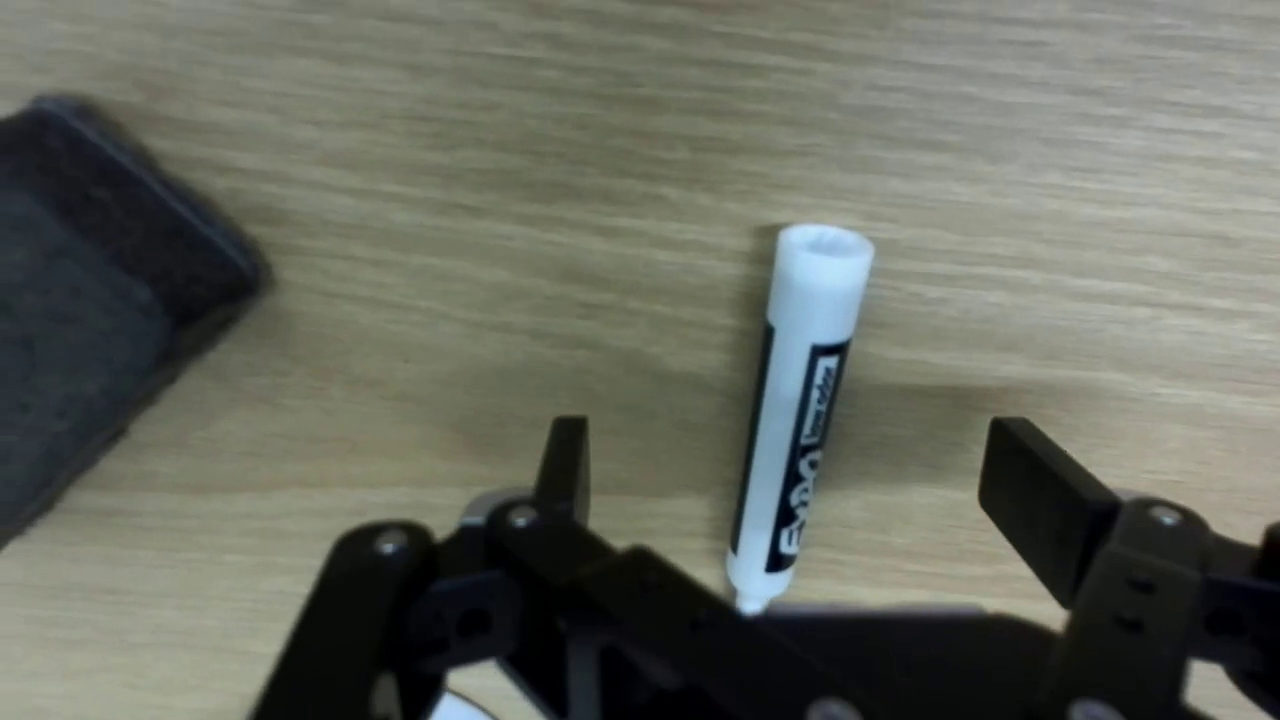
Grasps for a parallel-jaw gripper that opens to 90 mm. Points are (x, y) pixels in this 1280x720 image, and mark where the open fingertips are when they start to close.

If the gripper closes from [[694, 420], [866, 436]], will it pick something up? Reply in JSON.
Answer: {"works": true}

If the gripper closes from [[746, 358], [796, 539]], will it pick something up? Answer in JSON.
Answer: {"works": false, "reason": "too_narrow"}

